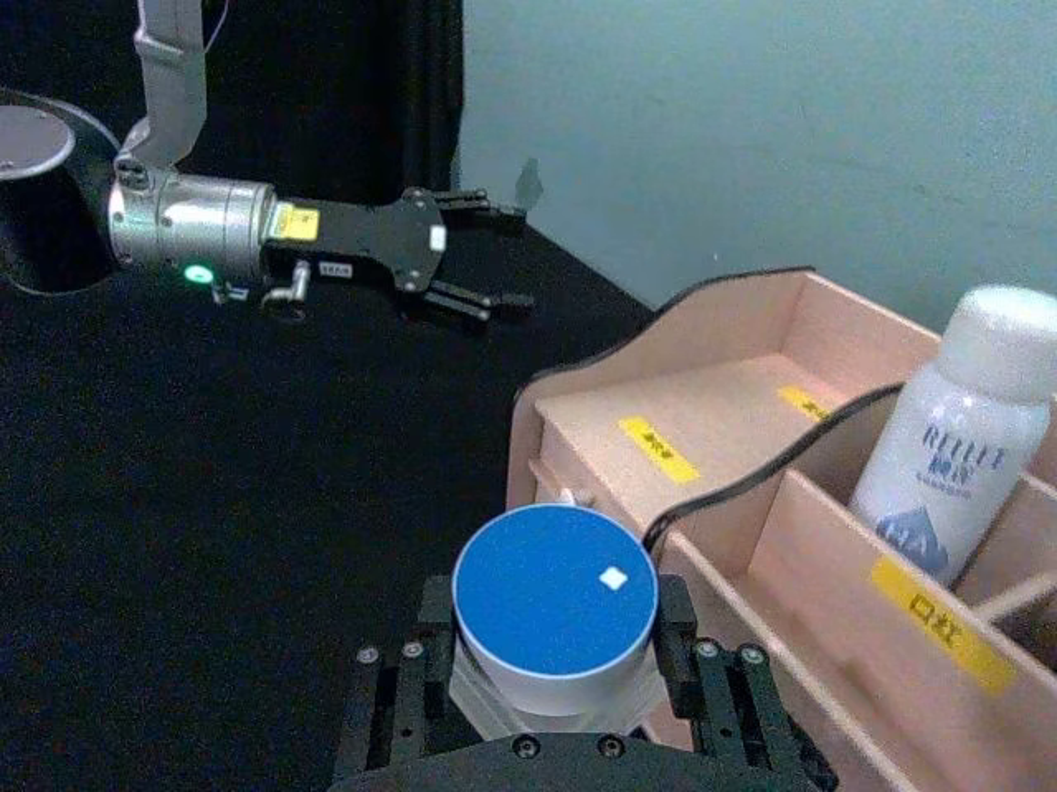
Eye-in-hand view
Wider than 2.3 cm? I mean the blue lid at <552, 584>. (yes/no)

Yes

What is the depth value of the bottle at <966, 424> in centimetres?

The depth is 20.9 cm.

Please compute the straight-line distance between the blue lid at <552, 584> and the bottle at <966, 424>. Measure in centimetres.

About 15.3 cm.

